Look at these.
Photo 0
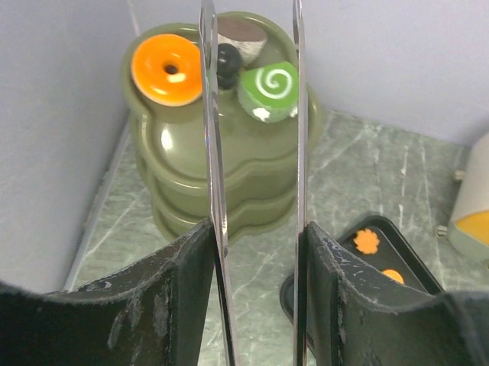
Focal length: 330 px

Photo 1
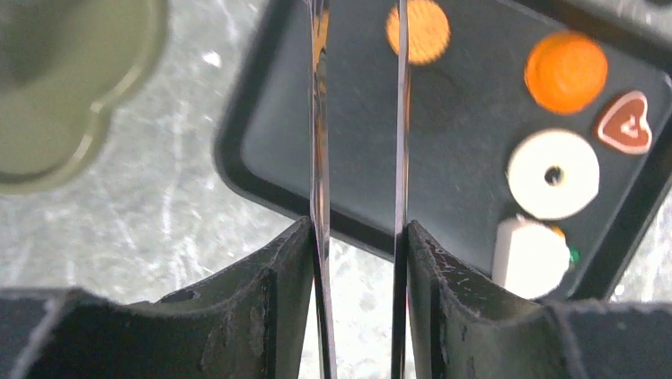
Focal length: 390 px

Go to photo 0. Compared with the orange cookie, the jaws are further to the right in the image.
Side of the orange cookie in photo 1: right.
